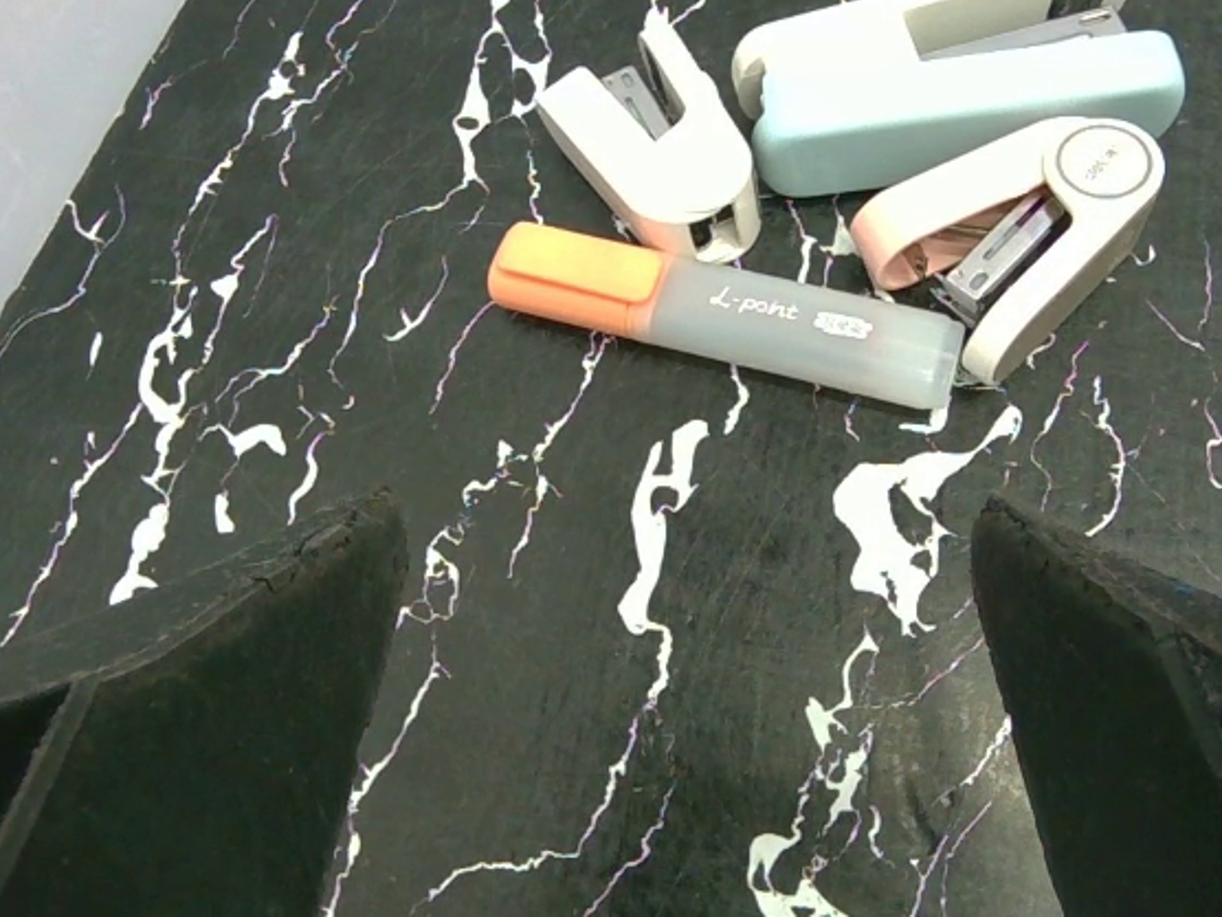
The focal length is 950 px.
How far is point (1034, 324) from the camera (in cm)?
20.9
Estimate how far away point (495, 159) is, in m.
0.270
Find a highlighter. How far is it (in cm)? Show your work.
Position in the image: (851, 344)
Edges: (493, 262), (956, 367)
Size in the image = √((956 - 493)² + (367 - 262)²) = 475 px
True size ≈ 11.5 cm
Distance from the camera = focal length × true size / size in the image = 950 × 11.5 / 475 = 23.0 cm
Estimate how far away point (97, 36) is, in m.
0.329
